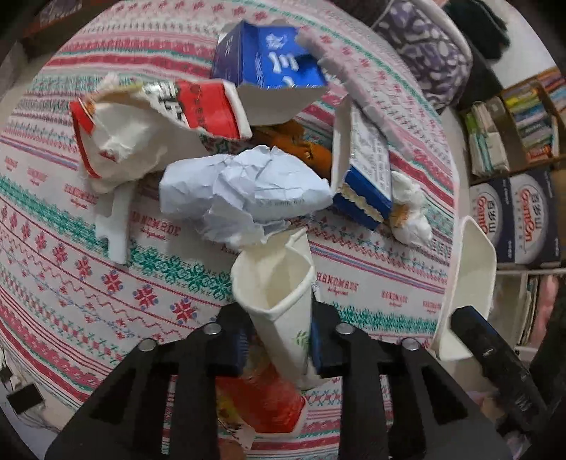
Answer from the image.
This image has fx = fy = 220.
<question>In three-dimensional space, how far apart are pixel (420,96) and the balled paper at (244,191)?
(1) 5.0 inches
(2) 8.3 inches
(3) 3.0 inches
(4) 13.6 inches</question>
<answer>(4)</answer>
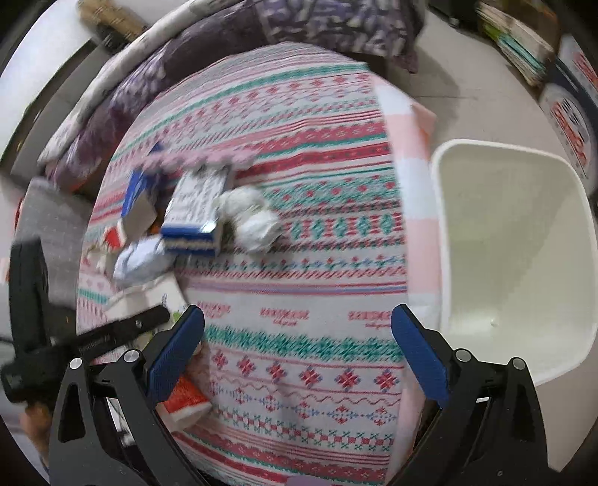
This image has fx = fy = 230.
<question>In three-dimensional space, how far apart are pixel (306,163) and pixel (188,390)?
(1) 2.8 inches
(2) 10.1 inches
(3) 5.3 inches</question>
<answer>(2)</answer>
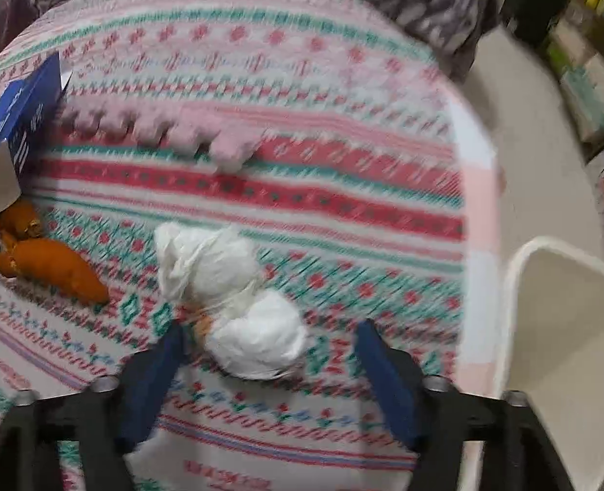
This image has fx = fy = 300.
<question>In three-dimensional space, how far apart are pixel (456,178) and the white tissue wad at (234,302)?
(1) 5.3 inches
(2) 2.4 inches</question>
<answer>(1)</answer>
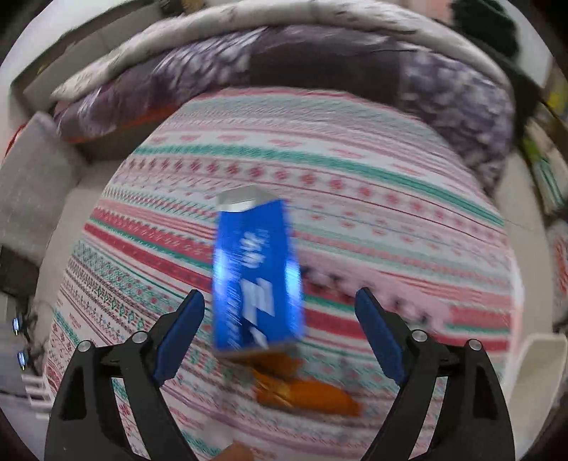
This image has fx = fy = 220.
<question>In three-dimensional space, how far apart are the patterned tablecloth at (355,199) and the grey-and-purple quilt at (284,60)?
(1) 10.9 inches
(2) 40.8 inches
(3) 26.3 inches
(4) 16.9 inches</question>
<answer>(1)</answer>
